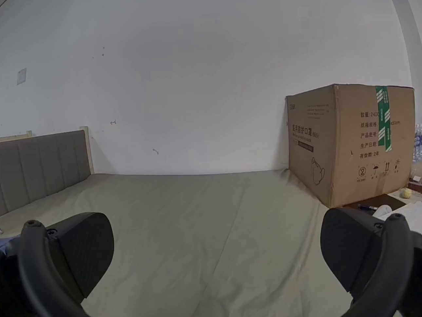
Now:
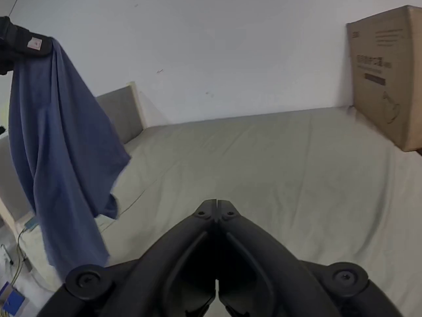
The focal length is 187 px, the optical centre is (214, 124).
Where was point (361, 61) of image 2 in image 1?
[295, 130]
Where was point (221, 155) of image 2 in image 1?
[159, 209]
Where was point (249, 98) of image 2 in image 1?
[192, 158]
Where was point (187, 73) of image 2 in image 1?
[138, 129]
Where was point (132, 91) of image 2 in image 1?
[85, 136]
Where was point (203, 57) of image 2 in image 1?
[154, 115]
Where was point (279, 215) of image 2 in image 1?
[204, 261]
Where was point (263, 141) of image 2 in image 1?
[198, 199]
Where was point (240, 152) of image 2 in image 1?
[177, 207]
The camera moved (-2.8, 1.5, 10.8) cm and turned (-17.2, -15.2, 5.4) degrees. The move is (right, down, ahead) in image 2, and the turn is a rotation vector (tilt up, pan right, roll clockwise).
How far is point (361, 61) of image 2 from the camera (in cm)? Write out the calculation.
Same point in image 1: (295, 130)
Lens distortion: too large to triangulate
Depth ≈ 75.0 cm
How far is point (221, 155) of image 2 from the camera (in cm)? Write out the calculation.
Same point in image 1: (159, 209)
Lens distortion: too large to triangulate
Depth ≈ 74.8 cm
